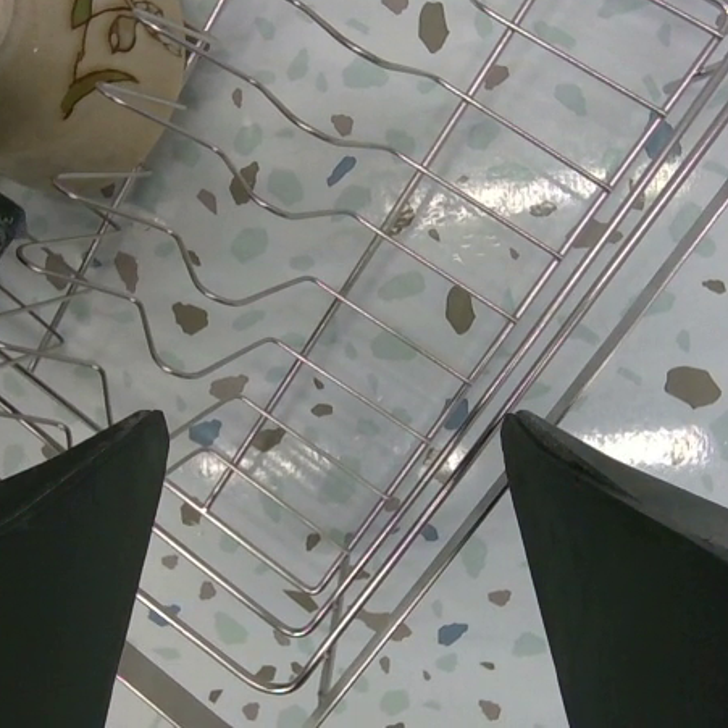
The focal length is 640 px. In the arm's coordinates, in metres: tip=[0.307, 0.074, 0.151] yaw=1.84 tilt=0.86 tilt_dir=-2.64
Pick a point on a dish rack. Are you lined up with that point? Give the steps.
Dish rack: pixel (426, 196)
Spot straight below the gripper: (417, 374)
Gap right in the picture ≈ 0.005 m
Gap up in the picture ≈ 0.078 m
Picture right, in the arm's axes = (cos(yaw), sin(yaw)) = (cos(1.84), sin(1.84)) = (-0.266, 0.964)
Picture up, in the arm's axes = (-sin(yaw), cos(yaw)) = (-0.964, -0.266)
Move = gap right * picture right + gap up * picture up = 0.005 * (-0.266, 0.964) + 0.078 * (-0.964, -0.266) = (-0.077, -0.016) m
Goal = tip + move = (0.307, 0.074) + (-0.077, -0.016) = (0.230, 0.058) m
Distance to move = sqrt((-0.077)^2 + (-0.016)^2) = 0.079 m
Lined up (within 0.02 m)? 0.079 >= 0.02, so no
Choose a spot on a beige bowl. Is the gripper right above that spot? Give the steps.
Beige bowl: pixel (54, 33)
Spot straight below the gripper: (417, 374)
Gap right in the picture ≈ -0.112 m
Gap up in the picture ≈ 0.124 m
Picture right, in the arm's axes = (cos(yaw), sin(yaw)) = (cos(1.84), sin(1.84)) = (-0.266, 0.964)
Picture up, in the arm's axes = (-sin(yaw), cos(yaw)) = (-0.964, -0.266)
Move = gap right * picture right + gap up * picture up = -0.112 * (-0.266, 0.964) + 0.124 * (-0.964, -0.266) = (-0.090, -0.141) m
Goal = tip + move = (0.307, 0.074) + (-0.090, -0.141) = (0.217, -0.067) m
Distance to move = sqrt((-0.090)^2 + (-0.141)^2) = 0.167 m
Lined up (within 0.02 m)? 0.167 >= 0.02, so no
